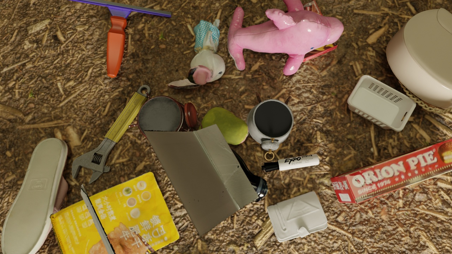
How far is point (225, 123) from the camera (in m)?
0.703
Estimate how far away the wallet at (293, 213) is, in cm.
69.4
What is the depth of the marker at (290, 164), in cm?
72.0
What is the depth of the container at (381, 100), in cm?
72.2
